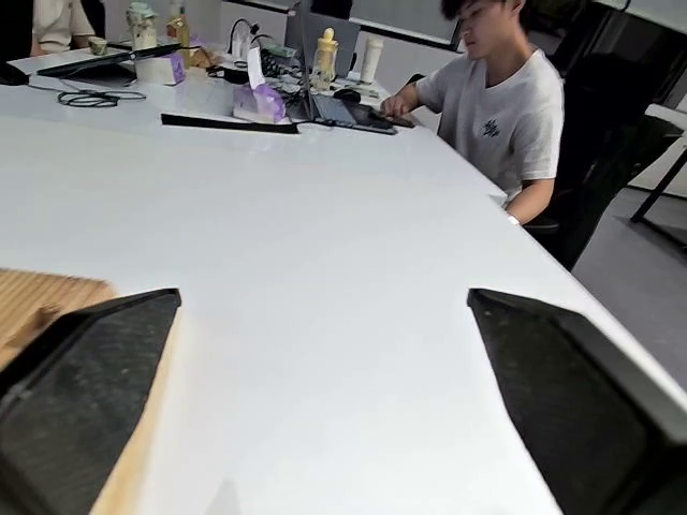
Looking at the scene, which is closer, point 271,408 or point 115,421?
point 115,421

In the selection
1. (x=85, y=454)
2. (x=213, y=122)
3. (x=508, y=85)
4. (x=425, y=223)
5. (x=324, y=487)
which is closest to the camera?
(x=85, y=454)

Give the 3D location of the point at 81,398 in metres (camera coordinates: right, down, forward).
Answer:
(-0.049, 0.023, 0.062)

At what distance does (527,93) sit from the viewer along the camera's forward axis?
0.767m

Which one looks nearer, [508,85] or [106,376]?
[106,376]

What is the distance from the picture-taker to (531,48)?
2.593 feet

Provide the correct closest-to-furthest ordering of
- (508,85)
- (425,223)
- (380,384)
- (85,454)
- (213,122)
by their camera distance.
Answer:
1. (85,454)
2. (380,384)
3. (425,223)
4. (213,122)
5. (508,85)

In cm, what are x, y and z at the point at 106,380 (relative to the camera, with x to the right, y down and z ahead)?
(-4.9, 2.2, 6.9)

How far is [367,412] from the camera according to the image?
209mm

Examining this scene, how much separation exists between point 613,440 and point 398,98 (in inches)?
40.15

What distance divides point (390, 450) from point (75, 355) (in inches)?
6.98

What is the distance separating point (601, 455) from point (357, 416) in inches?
6.54

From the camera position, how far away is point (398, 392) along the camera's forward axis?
22.5cm

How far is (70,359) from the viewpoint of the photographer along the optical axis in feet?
0.199

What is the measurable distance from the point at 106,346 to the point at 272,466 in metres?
0.138

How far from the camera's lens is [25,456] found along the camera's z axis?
4.9 cm

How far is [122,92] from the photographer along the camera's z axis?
65.3 centimetres

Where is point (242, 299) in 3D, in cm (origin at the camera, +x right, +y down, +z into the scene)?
(-7.9, 1.9, 26.7)

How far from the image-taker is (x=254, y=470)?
173 mm

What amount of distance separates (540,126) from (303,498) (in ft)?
2.947

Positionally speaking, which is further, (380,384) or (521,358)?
(380,384)

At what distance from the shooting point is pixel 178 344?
0.227 m

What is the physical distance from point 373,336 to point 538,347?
195 millimetres
